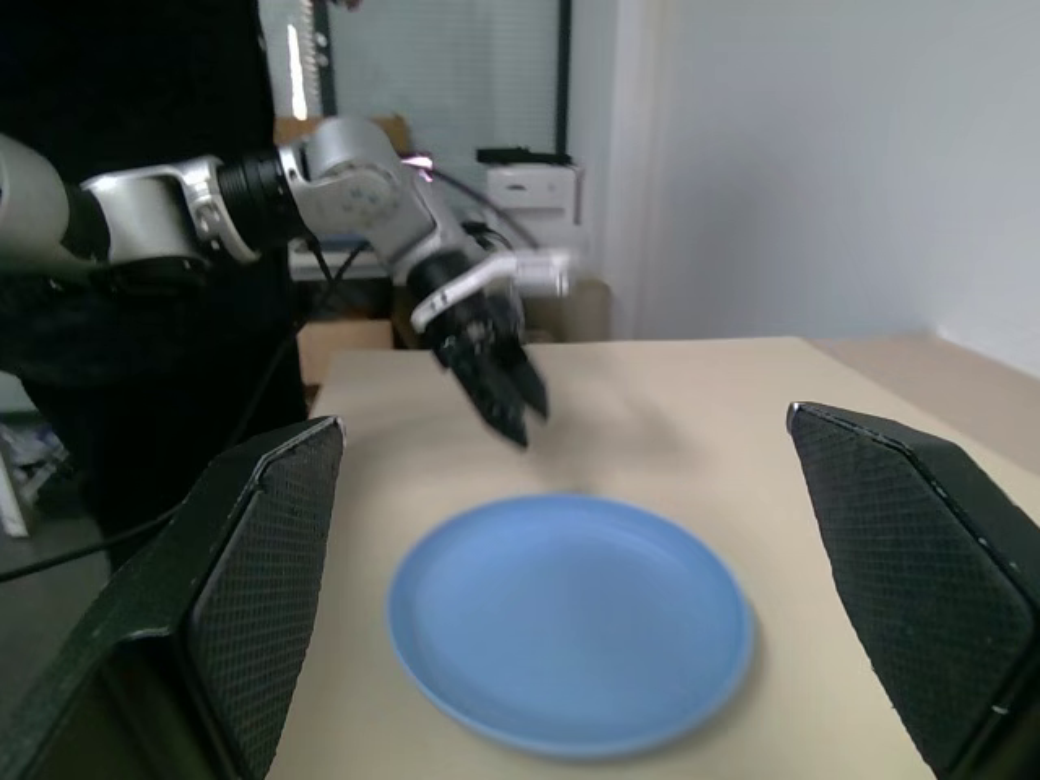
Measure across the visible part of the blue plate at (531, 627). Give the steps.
Physical size ≈ 18.0 cm
Edge pixels: (389, 627), (754, 627)
Size in pixels = 754 - 389 = 365 px
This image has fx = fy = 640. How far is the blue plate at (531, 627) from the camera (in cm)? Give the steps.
Distance = focal length · physical size / size in pixels = 640 · 18.0 / 365 = 31.6 cm
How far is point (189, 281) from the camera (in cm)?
39.0
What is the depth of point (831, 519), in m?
0.089
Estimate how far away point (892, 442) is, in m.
0.076
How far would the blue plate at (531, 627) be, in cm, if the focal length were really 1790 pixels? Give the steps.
Distance = focal length · physical size / size in pixels = 1790 · 18.0 / 365 = 88.3 cm
